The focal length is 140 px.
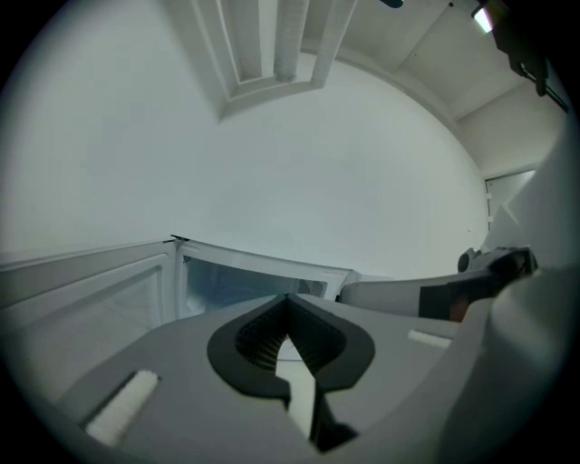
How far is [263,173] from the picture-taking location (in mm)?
578

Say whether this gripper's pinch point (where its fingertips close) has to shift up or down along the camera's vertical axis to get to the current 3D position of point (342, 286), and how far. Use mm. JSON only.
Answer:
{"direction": "down", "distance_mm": 58}

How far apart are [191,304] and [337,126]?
38.26 inches

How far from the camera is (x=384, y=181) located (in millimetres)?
642

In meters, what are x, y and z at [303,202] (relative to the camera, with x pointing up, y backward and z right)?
(0.123, -0.593, 0.064)

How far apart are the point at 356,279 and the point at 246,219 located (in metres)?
0.47

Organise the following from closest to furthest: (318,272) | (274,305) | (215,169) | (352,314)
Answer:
(352,314)
(274,305)
(318,272)
(215,169)

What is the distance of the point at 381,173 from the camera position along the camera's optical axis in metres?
0.64

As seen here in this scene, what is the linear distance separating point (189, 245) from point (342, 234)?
583mm

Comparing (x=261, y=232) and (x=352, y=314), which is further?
(x=261, y=232)

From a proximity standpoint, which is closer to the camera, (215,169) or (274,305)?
(274,305)

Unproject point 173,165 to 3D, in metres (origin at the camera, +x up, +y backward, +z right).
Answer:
(0.241, -0.389, -0.425)

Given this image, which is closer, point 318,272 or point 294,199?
point 318,272

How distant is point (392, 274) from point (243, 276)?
77.9cm

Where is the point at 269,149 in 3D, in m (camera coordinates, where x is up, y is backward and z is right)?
(0.377, -0.583, -0.088)

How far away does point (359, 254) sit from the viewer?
62.1 cm

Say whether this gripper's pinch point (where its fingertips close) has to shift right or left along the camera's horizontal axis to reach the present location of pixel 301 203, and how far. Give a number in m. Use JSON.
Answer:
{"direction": "right", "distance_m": 0.048}

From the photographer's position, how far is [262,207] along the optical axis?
574 mm

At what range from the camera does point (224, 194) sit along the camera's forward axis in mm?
557

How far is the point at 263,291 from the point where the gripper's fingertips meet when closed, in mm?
420

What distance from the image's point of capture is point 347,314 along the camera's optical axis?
0.225 ft

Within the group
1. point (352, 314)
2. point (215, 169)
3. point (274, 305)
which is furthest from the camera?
point (215, 169)

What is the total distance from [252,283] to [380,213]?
0.69 m

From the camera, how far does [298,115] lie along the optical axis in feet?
1.98

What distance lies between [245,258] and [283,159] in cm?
52.5

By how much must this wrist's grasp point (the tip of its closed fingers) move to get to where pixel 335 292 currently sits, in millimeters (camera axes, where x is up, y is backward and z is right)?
(-68, -136, 84)

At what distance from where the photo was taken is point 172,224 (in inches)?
18.02
